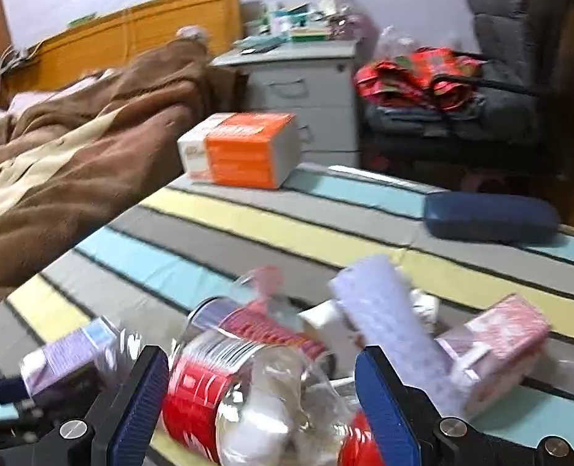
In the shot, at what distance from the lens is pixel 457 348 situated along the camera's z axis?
0.178 m

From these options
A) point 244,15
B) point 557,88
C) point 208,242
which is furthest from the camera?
point 244,15

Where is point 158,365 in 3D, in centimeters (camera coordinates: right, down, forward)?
(-3.7, 3.9, 10.2)

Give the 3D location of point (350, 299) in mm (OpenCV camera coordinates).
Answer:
(36, 37, 208)

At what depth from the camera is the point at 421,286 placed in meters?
0.288

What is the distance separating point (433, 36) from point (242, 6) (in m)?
0.726

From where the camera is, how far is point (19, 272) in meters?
0.477

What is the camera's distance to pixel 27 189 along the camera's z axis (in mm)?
652

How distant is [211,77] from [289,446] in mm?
1005

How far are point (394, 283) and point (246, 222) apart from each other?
0.216 metres

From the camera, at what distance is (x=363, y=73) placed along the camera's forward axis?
0.774 m

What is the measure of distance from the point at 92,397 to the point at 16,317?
7.27 inches

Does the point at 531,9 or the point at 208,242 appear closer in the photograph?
the point at 208,242

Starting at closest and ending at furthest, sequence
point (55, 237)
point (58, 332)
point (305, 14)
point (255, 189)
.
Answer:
point (58, 332), point (255, 189), point (55, 237), point (305, 14)

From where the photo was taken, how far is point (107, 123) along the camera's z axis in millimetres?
829

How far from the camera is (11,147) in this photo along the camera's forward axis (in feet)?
2.596

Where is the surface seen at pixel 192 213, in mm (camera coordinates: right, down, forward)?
(-105, -22, 414)

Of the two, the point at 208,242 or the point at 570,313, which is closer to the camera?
the point at 570,313

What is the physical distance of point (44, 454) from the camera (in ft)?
0.183

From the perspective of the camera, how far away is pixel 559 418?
17.2cm

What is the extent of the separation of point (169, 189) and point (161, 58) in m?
0.735

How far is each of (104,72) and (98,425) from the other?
5.529ft

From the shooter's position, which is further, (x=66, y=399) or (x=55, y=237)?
(x=55, y=237)
